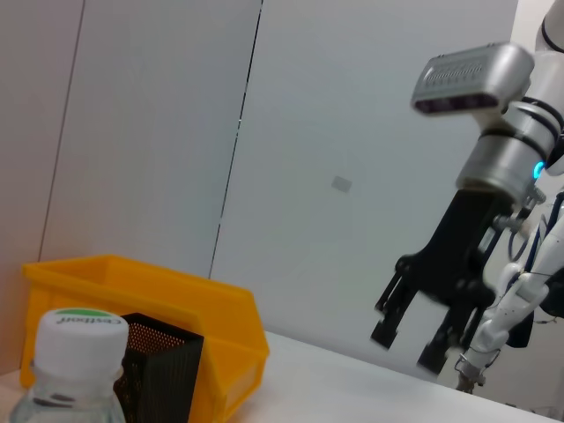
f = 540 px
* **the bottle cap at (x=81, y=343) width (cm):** 3.1
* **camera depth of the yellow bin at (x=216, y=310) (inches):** 23.3
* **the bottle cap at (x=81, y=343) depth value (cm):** 18.8
